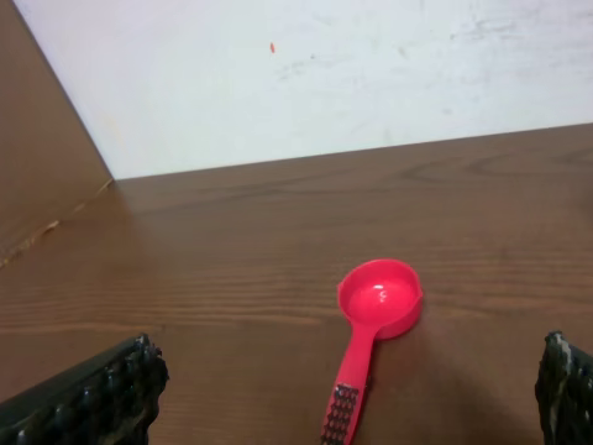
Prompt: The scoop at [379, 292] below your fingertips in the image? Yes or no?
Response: No.

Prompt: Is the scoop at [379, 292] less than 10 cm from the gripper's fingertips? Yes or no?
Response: No.

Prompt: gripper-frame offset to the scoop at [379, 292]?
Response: Right by 2.2 cm, down by 12.5 cm, forward by 20.2 cm.

